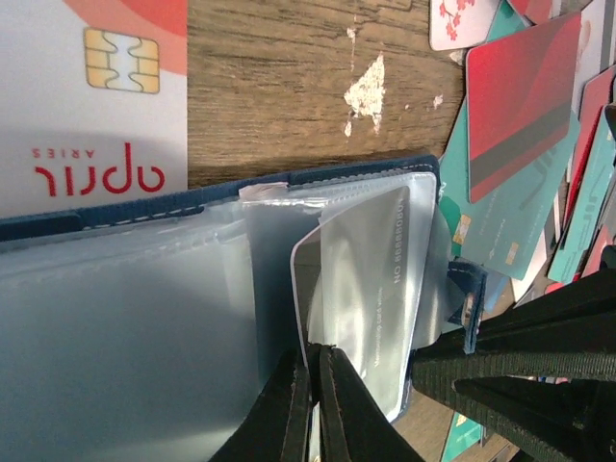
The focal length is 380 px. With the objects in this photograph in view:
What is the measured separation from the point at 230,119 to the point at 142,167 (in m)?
0.020

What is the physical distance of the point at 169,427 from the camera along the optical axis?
0.080 meters

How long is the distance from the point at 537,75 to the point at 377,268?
0.365 feet

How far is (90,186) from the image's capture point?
63 mm

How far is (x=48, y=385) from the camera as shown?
0.062 meters

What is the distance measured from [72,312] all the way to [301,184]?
0.171 ft

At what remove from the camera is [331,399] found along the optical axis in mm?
67

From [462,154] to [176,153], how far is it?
99mm

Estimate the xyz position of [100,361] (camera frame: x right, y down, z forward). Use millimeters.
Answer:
(-38, 23, 66)

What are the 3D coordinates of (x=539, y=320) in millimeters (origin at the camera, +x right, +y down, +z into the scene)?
(79, 30, 130)

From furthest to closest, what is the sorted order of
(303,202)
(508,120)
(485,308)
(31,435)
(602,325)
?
(485,308) > (508,120) > (602,325) > (303,202) > (31,435)

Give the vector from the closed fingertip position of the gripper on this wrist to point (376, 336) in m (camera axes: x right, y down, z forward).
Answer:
(0.020, -0.003, 0.023)

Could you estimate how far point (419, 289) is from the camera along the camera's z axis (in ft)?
0.413

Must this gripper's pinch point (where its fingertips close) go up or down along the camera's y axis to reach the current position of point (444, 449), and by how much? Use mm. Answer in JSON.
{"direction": "down", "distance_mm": 78}

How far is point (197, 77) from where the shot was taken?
70mm

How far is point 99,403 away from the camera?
68 millimetres

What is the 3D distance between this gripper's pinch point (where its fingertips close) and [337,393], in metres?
0.028

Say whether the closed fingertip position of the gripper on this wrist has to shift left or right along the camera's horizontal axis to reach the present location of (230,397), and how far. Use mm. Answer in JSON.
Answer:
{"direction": "left", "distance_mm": 20}

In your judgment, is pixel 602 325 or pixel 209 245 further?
pixel 602 325

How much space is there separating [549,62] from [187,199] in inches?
6.31

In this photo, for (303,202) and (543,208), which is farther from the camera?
(543,208)

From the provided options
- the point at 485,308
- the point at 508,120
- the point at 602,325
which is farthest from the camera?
the point at 485,308

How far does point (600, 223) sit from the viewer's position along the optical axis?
0.872 ft

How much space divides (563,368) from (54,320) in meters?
0.123

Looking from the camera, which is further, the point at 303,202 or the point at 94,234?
the point at 303,202

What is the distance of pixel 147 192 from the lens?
70mm

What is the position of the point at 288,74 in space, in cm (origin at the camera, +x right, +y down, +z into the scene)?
(-0.5, -3.5, 8.2)
